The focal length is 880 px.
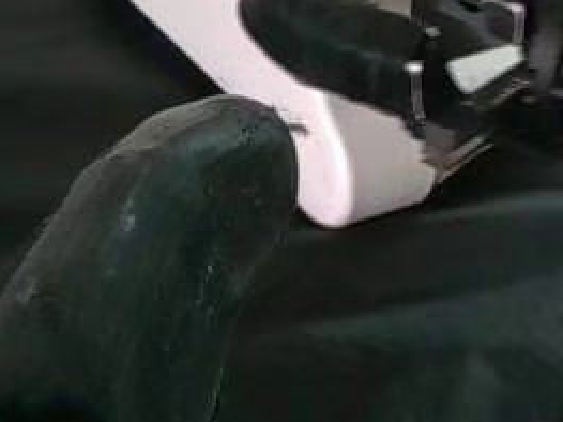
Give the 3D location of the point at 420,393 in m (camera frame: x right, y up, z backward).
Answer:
(0.043, -0.056, -0.275)

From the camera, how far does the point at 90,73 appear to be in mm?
408

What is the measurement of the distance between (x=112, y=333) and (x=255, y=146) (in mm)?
32

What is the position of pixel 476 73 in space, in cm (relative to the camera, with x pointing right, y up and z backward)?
(4.9, 3.4, -21.4)

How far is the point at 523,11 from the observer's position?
216 millimetres

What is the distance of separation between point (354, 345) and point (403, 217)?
0.066 meters

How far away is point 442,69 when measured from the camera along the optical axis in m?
0.213

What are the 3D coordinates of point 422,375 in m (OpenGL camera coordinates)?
(0.044, -0.051, -0.278)

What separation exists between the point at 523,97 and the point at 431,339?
101mm

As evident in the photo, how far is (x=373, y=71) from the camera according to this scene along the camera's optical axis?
218 millimetres

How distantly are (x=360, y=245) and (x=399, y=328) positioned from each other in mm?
42

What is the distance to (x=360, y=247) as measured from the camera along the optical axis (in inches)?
12.69

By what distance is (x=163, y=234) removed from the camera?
7.4cm

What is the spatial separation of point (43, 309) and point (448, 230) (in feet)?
0.899

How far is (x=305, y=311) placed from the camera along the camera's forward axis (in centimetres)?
29.8

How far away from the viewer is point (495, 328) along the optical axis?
0.292 metres

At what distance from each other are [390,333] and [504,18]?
0.116 m

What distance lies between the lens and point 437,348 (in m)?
0.287
